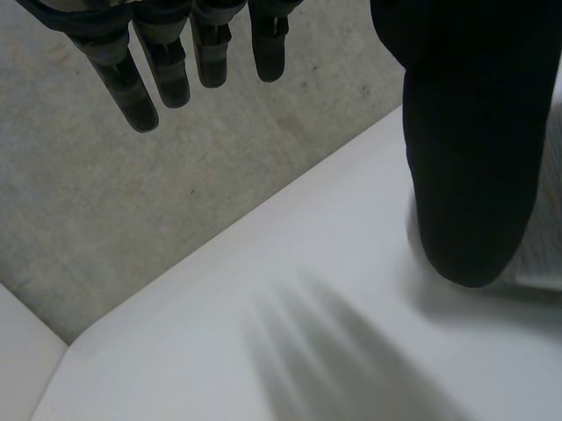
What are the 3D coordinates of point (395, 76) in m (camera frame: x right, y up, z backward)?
(0.248, 0.298, -0.746)

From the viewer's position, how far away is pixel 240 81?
2.138 ft

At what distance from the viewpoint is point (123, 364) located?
43.7 cm

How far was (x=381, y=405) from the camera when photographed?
0.670 feet

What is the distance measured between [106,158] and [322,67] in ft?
1.471

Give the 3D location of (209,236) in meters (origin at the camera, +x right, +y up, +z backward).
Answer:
(-0.144, -0.046, -0.687)

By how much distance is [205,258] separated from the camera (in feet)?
1.997

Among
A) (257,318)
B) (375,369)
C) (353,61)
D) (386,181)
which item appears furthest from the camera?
(353,61)

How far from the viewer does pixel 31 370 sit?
51.6 centimetres

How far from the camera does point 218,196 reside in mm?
679

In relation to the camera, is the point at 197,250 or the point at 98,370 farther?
the point at 197,250

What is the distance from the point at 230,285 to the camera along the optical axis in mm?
457

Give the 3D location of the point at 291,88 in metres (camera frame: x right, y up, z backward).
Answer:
(0.020, 0.250, -0.684)

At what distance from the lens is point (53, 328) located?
633 millimetres

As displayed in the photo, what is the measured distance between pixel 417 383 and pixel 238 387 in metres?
0.148

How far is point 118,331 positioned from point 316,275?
36.6 centimetres

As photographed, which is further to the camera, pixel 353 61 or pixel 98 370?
pixel 353 61

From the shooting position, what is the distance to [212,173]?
0.669 m

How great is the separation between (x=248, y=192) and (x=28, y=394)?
0.466m

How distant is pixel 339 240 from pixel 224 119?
377mm

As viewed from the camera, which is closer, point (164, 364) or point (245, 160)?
point (164, 364)

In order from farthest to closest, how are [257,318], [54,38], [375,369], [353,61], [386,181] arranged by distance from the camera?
[353,61] > [54,38] > [386,181] > [257,318] > [375,369]

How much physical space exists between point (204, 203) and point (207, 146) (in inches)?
4.40
